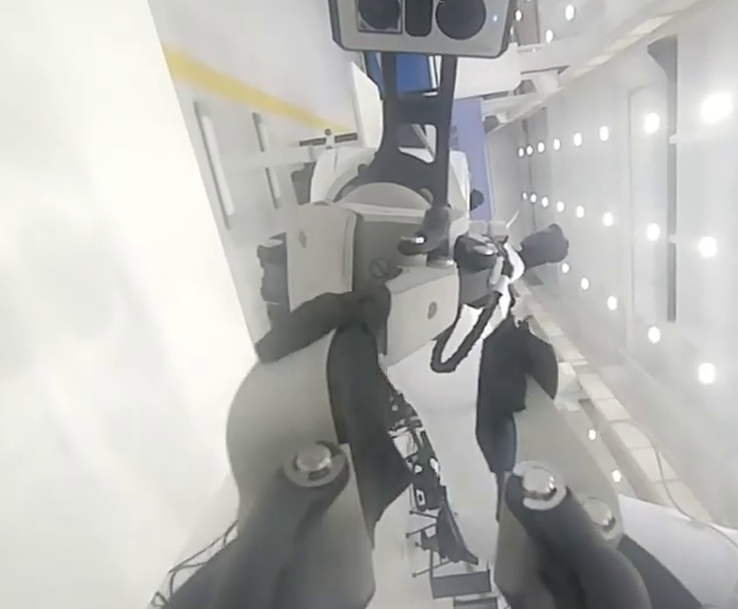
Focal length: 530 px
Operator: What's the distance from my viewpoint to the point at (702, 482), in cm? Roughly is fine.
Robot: Somewhere near 505 centimeters.
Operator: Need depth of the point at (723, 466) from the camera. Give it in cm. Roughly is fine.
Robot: Estimated at 507 centimeters.
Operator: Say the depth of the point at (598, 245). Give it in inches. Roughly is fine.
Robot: 254 inches.
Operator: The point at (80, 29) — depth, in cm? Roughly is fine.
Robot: It's 50 centimeters away.
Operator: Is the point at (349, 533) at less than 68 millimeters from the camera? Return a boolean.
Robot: False
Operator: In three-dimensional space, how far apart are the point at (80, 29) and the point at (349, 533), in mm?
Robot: Best guess: 530 millimeters.
